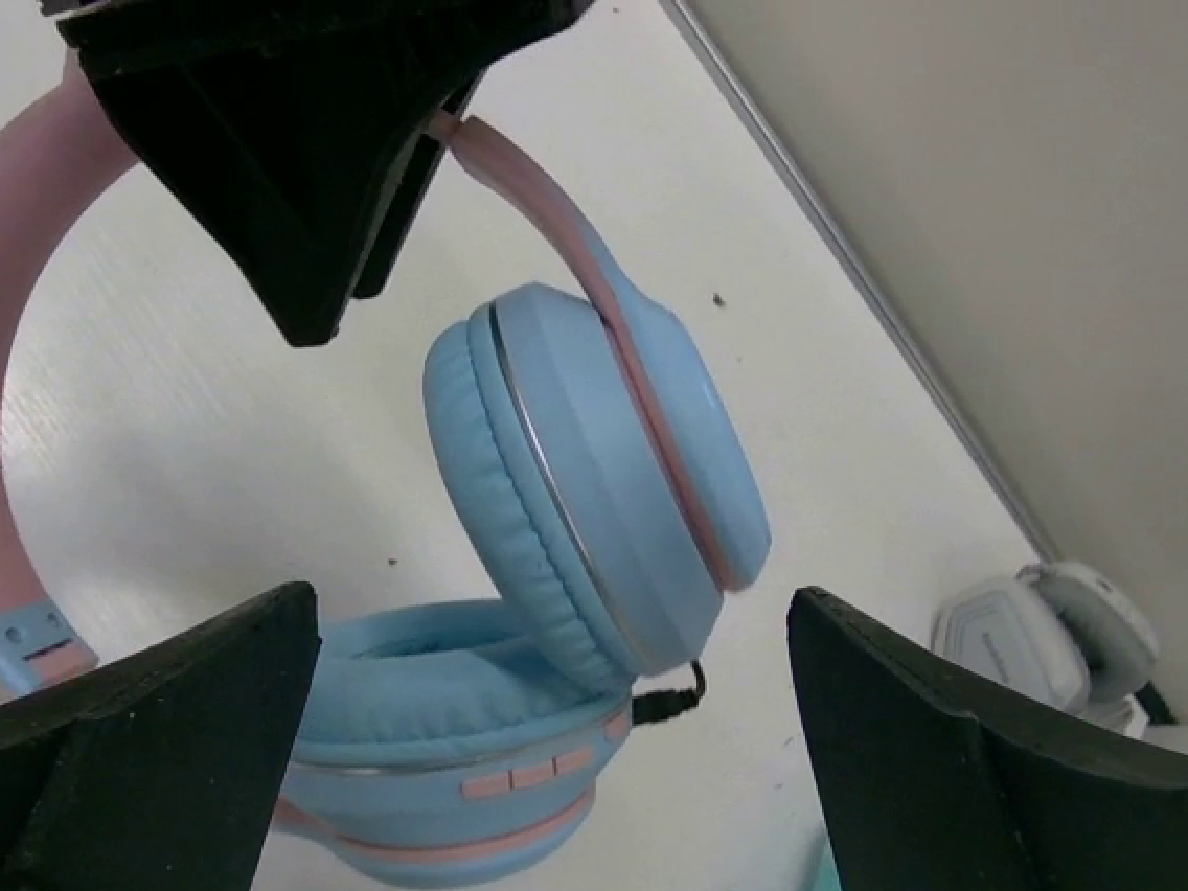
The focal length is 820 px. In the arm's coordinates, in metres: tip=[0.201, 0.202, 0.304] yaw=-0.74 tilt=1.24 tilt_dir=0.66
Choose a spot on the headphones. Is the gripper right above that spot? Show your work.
Headphones: at (463, 730)
Where the gripper would land: (526, 611)
Gap right in the picture ≈ -0.002 m
Gap up in the picture ≈ -0.021 m
Picture right, in the arm's axes = (cos(yaw), sin(yaw)) = (cos(-0.74), sin(-0.74)) = (0.738, -0.674)
Picture up, in the arm's axes = (-sin(yaw), cos(yaw)) = (0.674, 0.738)
Move = gap right × picture right + gap up × picture up = -0.002 × (0.738, -0.674) + (-0.021) × (0.674, 0.738) = (-0.016, -0.014) m
Goal = tip + move = (0.201, 0.202) + (-0.016, -0.014) = (0.185, 0.188) m
Length of the move = √((-0.016)² + (-0.014)²) = 0.021 m
Lined up (within 0.02 m)? 0.021 ≥ 0.02, so no
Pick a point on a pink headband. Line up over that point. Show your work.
Pink headband: at (34, 178)
Where the gripper would land: (526, 611)
Gap right in the picture ≈ -0.104 m
Gap up in the picture ≈ 0.095 m
Picture right, in the arm's axes = (cos(yaw), sin(yaw)) = (cos(-0.74), sin(-0.74)) = (0.738, -0.674)
Picture up, in the arm's axes = (-sin(yaw), cos(yaw)) = (0.674, 0.738)
Move = gap right × picture right + gap up × picture up = -0.104 × (0.738, -0.674) + 0.095 × (0.674, 0.738) = (-0.013, 0.140) m
Goal = tip + move = (0.201, 0.202) + (-0.013, 0.140) = (0.188, 0.342) m
Length of the move = √((-0.013)² + 0.140²) = 0.141 m
Lined up already (within 0.02 m)? 0.141 ≥ 0.02, so no
